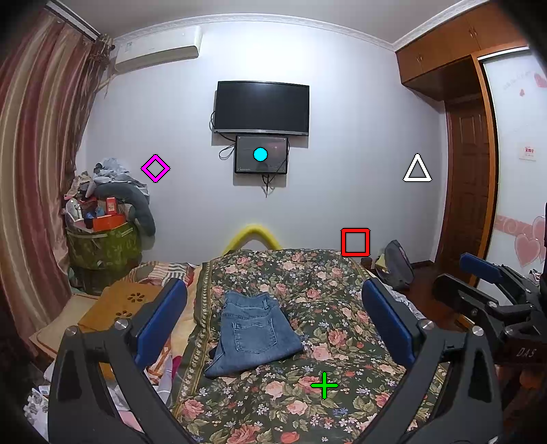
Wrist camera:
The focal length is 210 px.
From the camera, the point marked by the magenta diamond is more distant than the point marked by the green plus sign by 1.21 m.
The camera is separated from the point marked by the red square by 1.86 m.
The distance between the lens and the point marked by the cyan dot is 1.52 m.
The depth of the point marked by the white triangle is 1.80 m.
